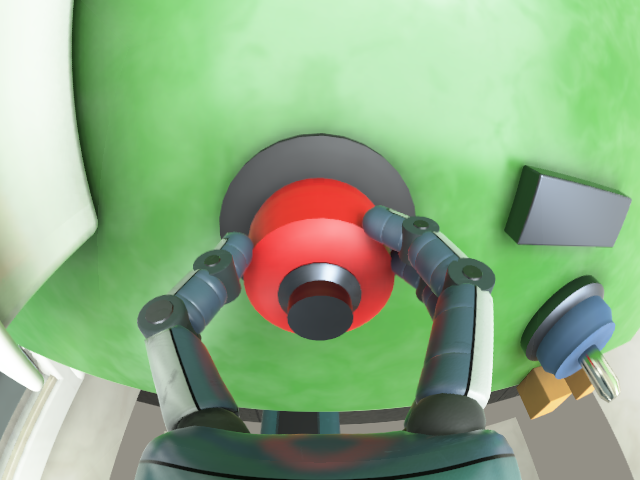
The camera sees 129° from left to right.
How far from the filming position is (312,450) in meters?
0.04

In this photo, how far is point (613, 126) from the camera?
0.12 meters

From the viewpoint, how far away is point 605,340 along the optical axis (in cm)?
17.8

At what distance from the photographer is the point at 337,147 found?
134 millimetres

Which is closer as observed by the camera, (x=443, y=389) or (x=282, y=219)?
(x=443, y=389)

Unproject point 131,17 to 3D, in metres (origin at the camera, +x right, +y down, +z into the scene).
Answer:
(-0.104, -0.123, 0.097)

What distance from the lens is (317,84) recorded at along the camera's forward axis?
12.7cm

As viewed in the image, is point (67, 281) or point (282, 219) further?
point (67, 281)

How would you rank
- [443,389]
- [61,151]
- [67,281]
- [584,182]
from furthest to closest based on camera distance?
[67,281]
[584,182]
[61,151]
[443,389]

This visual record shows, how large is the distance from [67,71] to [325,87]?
0.504 feet

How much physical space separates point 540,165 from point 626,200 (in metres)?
0.11

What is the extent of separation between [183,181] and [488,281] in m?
0.16

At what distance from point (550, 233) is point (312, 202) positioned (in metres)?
0.17

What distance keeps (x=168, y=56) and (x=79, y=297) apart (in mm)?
233

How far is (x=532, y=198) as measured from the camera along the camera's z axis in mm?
139

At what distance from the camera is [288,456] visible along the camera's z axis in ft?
0.11

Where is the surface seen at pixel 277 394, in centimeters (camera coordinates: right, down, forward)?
(-4.5, 16.5, 26.9)

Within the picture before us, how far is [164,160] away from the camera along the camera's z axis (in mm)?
143

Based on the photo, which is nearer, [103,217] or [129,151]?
[129,151]

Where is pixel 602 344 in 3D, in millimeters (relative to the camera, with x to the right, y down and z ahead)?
(305, 113, 181)

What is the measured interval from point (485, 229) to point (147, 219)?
0.23 meters

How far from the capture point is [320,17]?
0.11 metres

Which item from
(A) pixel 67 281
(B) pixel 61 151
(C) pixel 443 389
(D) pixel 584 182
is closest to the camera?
(C) pixel 443 389
